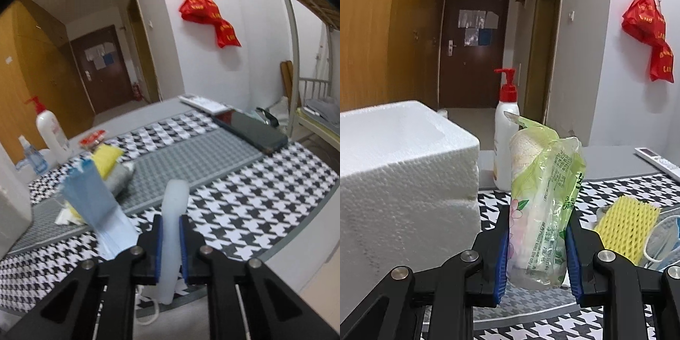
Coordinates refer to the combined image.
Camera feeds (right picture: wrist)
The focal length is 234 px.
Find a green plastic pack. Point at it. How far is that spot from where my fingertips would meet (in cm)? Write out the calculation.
Where the fingertips would meet: at (536, 212), depth ≈ 13.1 cm
Green plastic pack: at (543, 191), depth ≈ 10.0 cm
Ahead = object depth - fingertip depth = 10.0 - 13.1 = -3.1 cm
Right of the fingertips ≈ 0.3 cm
Down from the fingertips ≈ -1.8 cm
Distance = sqrt(ahead^2 + right^2 + down^2) = sqrt((-3.1)^2 + 0.3^2 + (-1.8)^2) = 3.6 cm
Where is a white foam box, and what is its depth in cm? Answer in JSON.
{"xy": [365, 183], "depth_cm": 10.8}
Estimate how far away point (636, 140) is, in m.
1.636
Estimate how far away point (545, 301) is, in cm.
20.9
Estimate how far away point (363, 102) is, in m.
1.093
